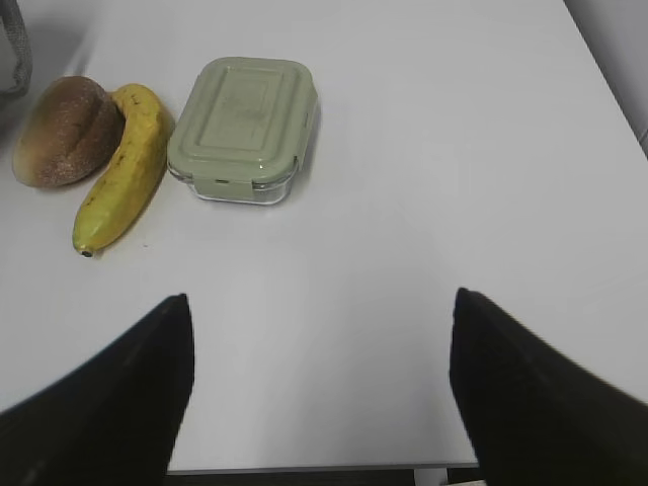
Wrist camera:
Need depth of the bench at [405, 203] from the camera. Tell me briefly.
Looks like 426mm.

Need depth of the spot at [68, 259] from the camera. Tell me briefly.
Looks like 402mm.

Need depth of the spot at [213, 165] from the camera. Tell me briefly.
Looks like 379mm.

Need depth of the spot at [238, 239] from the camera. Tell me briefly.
Looks like 409mm.

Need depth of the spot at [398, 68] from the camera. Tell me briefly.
Looks like 524mm.

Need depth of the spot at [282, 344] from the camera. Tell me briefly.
Looks like 358mm.

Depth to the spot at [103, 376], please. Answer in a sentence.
I'd say 83mm.

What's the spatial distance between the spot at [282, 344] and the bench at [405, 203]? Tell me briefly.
160mm

